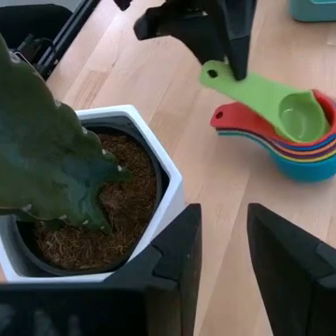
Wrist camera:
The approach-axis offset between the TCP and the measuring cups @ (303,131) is 18 cm.
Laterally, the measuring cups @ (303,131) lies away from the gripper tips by 9 cm to the right.
